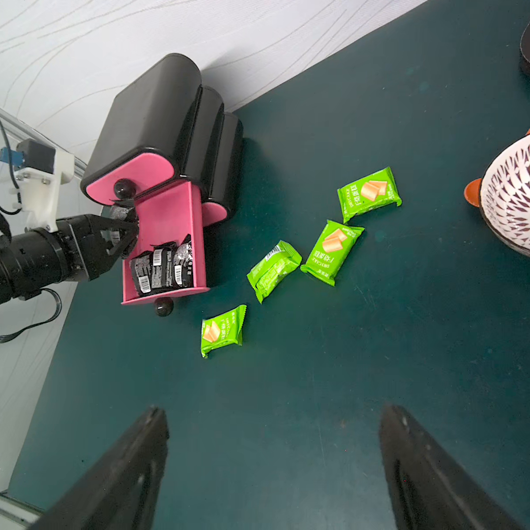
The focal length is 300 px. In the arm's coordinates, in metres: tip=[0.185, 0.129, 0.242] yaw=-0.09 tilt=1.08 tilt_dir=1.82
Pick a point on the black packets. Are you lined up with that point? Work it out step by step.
Black packets: pixel (159, 270)
Spot straight below the gripper: (406, 440)
Offset right in the picture ≈ -0.314 m
Offset up in the picture ≈ 0.220 m
Picture right, in the arm's axes = (cos(yaw), sin(yaw)) = (cos(-0.09), sin(-0.09)) = (0.996, -0.090)
Picture up, in the arm's axes = (-sin(yaw), cos(yaw)) = (0.090, 0.996)
Move = offset right · picture right + offset up · picture up = -0.314 · (0.996, -0.090) + 0.220 · (0.090, 0.996) = (-0.293, 0.247) m
Goal = tip + move = (0.185, 0.129) + (-0.293, 0.247) = (-0.108, 0.376) m
Distance to move = √((-0.293)² + 0.247²) = 0.383 m
Lined up (within 0.02 m)? 0.383 ≥ 0.02, so no
